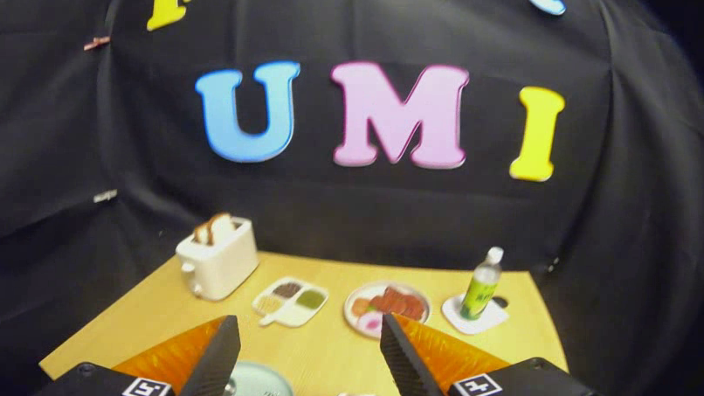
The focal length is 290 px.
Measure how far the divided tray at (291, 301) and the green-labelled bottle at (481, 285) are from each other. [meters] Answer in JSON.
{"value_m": 0.443}
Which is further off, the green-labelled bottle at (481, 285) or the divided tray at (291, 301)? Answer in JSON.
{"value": "divided tray"}
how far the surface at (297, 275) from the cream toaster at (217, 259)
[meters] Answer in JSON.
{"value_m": 0.261}
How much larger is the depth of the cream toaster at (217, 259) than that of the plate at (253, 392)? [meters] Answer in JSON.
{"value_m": 0.244}
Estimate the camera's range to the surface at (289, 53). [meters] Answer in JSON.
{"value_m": 0.680}
